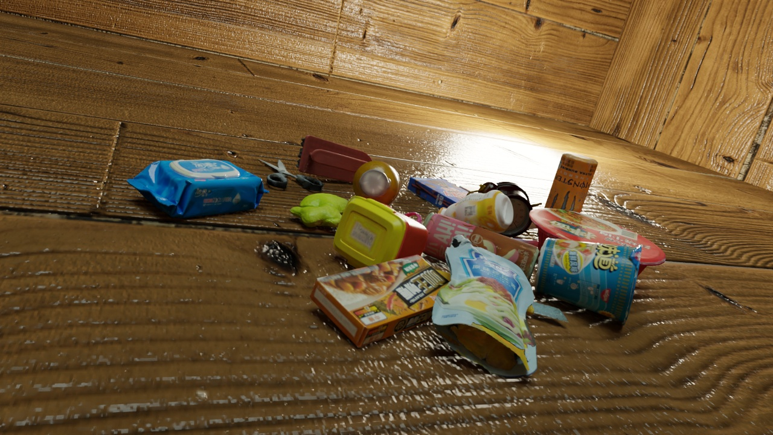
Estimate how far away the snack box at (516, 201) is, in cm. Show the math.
Edge pixels: (484, 183), (526, 230)
Actual size parallel to the image plane ≈ 11.5 cm
Size in the image = √((526 − 484)² + (230 − 183)²) = 63 px
Focal length ≈ 550 px
Distance from the camera = focal length × actual size / size in the image = 550 × 11.5 / 63 = 100.4 cm
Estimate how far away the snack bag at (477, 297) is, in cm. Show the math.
Edge pixels: (457, 235), (532, 373)
Actual size parallel to the image plane ≈ 16.2 cm
Size in the image = √((532 − 457)² + (373 − 235)²) = 157 px
Distance from the camera = focal length × actual size / size in the image = 550 × 16.2 / 157 = 56.8 cm
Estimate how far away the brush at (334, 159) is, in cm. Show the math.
Edge pixels: (301, 142), (371, 160)
Actual size parallel to the image plane ≈ 12.4 cm
Size in the image = √((371 − 301)² + (160 − 142)²) = 72 px
Distance from the camera = focal length × actual size / size in the image = 550 × 12.4 / 72 = 94.7 cm
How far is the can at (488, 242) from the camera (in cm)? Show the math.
Edge pixels: (423, 223), (536, 259)
Actual size parallel to the image plane ≈ 15.3 cm
Size in the image = √((536 − 423)² + (259 − 223)²) = 119 px
Distance from the camera = focal length × actual size / size in the image = 550 × 15.3 / 119 = 70.7 cm
